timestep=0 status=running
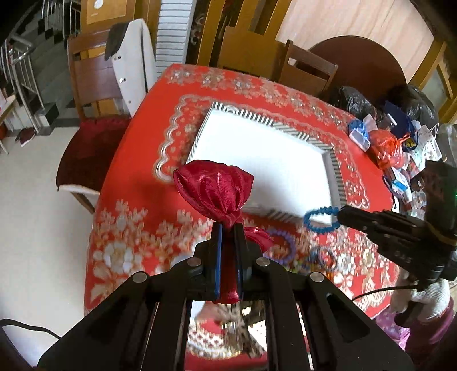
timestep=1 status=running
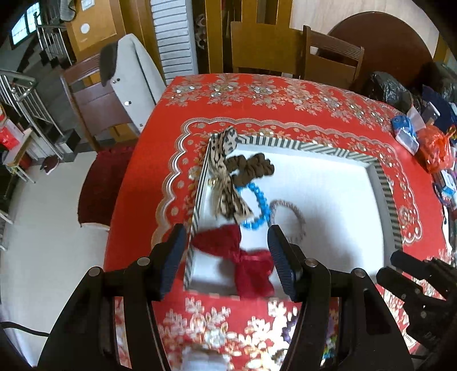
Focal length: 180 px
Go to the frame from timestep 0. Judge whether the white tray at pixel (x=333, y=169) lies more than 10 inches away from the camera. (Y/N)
Y
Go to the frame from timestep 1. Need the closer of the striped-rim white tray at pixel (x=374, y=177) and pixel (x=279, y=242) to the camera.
pixel (x=279, y=242)
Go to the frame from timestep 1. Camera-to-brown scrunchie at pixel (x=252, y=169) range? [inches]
10.1
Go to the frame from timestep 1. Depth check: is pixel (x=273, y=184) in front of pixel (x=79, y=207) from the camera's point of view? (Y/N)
Y
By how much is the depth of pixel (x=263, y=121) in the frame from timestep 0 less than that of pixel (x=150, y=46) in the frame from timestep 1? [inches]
10.7
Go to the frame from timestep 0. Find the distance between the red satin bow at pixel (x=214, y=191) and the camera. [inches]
5.0
